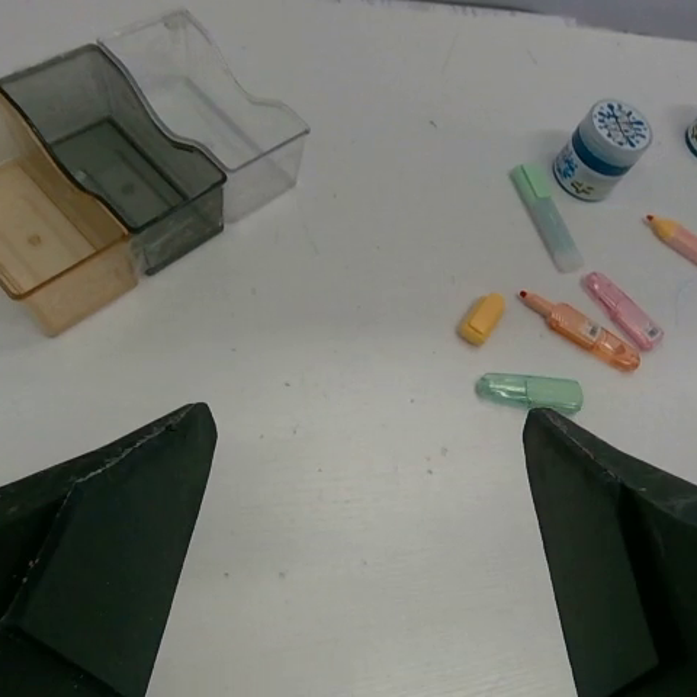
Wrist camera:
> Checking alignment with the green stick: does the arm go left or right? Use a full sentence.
Compared with the jaws, the green stick is off to the right.
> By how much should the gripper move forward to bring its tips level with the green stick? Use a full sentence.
Projected onto the approach axis, the distance from the fingertips to the green stick comes to 18.1 centimeters.
